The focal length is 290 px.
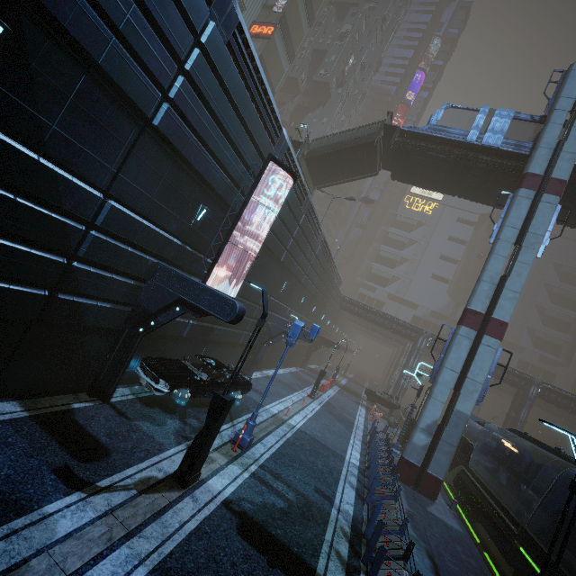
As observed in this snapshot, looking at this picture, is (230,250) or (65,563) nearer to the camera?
(65,563)

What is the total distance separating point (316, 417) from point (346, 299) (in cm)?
2723

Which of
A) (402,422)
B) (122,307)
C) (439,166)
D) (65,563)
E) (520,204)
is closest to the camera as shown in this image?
(65,563)

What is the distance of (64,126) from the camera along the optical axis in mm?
6414

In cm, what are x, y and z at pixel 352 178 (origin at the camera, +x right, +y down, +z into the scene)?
(595, -1010, 2661)

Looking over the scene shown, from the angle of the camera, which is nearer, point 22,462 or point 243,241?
point 22,462

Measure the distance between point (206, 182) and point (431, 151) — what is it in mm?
17709

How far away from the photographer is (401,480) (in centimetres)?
1534

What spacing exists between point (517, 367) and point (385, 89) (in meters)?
79.6

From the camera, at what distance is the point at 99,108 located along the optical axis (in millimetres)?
6859

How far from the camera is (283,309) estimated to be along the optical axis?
23.4 metres

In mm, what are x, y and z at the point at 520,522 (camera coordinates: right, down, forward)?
(8766, 8834, 10852)

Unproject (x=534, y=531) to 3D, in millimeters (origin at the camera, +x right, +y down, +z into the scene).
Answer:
(8674, 8579, 10148)

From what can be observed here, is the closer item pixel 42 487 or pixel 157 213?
pixel 42 487

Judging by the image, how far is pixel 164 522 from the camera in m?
6.33

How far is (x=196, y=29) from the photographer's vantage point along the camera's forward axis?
7930 millimetres

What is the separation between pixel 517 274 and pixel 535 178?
19.5ft

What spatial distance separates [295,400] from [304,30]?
4611cm

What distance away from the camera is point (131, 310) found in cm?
977

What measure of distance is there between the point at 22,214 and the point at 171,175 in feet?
13.9

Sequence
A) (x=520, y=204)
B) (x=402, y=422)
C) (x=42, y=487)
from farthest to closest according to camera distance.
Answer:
(x=402, y=422) → (x=520, y=204) → (x=42, y=487)

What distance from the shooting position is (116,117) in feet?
23.8

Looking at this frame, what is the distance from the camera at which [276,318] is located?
2106cm
